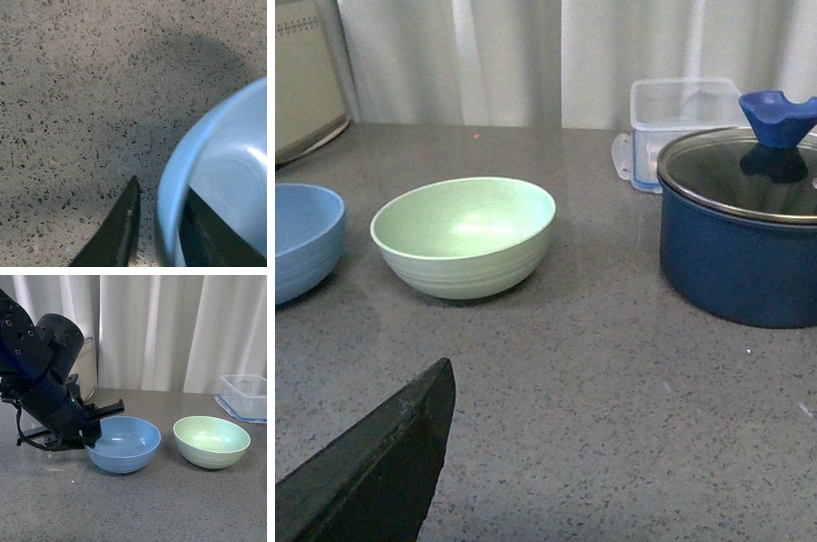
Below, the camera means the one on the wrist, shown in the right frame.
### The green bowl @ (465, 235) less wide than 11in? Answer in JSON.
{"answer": true}

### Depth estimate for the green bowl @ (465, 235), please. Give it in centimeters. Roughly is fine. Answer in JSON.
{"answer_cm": 43}

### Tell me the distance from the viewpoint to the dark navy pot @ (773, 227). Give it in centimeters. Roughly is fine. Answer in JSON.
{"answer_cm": 30}

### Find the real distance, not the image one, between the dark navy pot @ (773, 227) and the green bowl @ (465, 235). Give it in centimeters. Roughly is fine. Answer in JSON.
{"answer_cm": 25}

